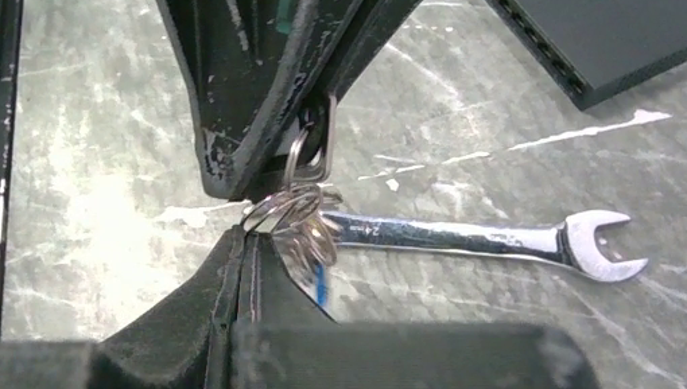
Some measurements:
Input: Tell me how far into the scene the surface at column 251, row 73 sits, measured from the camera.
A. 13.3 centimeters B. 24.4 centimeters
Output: A.
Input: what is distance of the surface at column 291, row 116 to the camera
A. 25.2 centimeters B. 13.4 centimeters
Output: B.
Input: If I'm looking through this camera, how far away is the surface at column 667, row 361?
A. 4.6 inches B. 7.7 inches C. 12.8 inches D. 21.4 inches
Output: C.
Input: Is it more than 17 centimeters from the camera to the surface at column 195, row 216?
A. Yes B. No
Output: A.
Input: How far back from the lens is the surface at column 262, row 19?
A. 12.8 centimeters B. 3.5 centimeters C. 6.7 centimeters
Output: A.
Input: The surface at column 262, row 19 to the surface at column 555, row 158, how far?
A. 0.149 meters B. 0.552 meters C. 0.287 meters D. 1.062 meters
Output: C.
